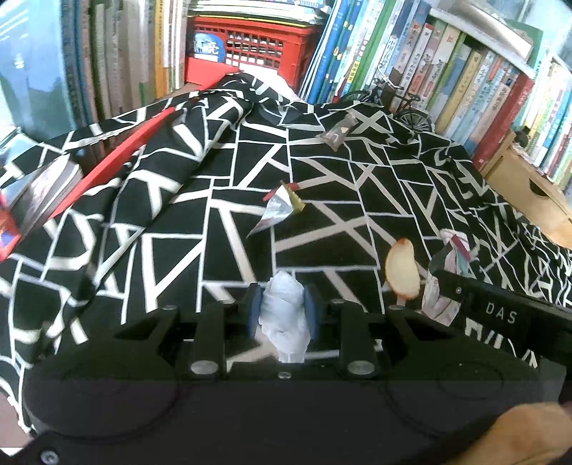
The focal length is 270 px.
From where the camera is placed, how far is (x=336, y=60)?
35.9 centimetres

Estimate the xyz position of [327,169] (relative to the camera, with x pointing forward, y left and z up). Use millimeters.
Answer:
(336, -55, 72)

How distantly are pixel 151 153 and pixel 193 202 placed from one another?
2.82 inches

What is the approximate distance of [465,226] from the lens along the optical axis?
326 millimetres

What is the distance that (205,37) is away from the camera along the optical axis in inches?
14.77

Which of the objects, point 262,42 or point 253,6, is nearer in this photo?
point 253,6

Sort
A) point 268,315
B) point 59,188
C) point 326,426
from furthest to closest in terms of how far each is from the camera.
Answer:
point 59,188 > point 268,315 > point 326,426

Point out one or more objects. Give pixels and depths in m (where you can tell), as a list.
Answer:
- crumpled white tissue (286, 315): 0.125 m
- clear wrapper (336, 134)
- black-and-white cloth (229, 215): 0.271 m
- red crate (250, 50): 0.375 m

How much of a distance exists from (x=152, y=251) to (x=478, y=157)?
0.528 m

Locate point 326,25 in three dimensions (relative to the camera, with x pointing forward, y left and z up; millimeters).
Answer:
(320, -65, 305)

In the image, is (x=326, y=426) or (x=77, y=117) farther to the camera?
(x=77, y=117)

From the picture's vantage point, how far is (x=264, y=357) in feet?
0.654

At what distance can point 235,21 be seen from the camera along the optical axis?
0.329m

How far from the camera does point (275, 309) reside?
126 millimetres

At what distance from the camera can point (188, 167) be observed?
26.2 centimetres

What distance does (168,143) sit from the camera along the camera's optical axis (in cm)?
25.4

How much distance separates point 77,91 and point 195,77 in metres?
0.264

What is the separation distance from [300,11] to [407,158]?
283mm
